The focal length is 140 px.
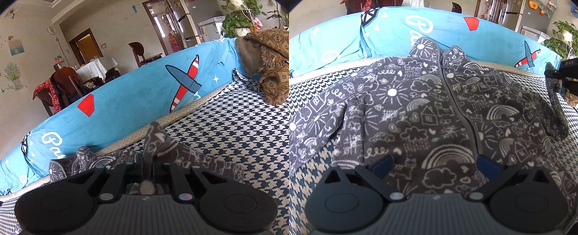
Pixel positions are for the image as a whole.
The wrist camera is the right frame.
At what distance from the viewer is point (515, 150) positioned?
184 millimetres

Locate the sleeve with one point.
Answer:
(556, 108)

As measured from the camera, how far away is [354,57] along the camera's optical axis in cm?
31.5

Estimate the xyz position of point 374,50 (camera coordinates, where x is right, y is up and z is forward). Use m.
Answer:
(-0.178, 0.217, 0.320)

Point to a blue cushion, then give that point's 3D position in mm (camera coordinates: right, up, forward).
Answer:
(451, 36), at (48, 274, 351)

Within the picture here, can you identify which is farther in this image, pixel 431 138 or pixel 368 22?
pixel 368 22

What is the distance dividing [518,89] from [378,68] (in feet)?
1.20

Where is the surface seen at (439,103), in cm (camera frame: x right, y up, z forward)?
(0.6, 3.8, 23.4)

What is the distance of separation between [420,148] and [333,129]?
138 mm

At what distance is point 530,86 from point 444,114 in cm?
37.6

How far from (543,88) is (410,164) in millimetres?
567

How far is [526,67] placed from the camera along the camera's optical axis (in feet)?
1.49

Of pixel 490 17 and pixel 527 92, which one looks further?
pixel 490 17

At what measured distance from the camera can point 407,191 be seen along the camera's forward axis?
0.429 ft

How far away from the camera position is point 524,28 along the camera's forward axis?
49.10 inches

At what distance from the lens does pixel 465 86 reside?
0.28m

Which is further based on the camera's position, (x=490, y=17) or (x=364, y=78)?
(x=490, y=17)

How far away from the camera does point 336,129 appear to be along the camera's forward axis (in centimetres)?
18.2

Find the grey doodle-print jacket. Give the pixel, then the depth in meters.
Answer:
(419, 116), 0.208 meters

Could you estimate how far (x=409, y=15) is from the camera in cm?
29.1
